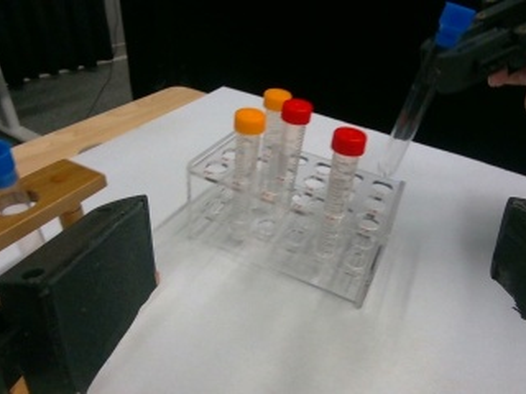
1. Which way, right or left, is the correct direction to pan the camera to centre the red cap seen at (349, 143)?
right
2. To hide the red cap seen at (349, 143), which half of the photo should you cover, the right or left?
right
